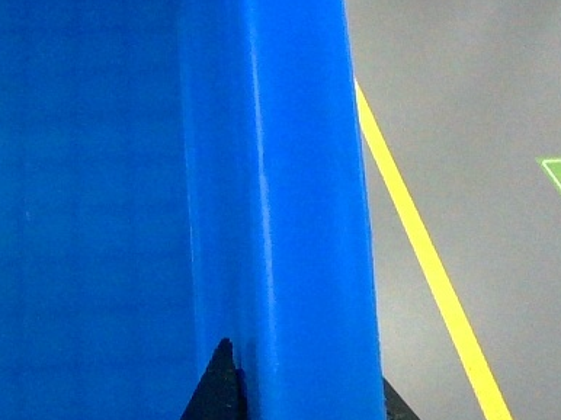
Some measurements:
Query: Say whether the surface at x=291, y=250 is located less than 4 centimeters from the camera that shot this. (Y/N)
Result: N
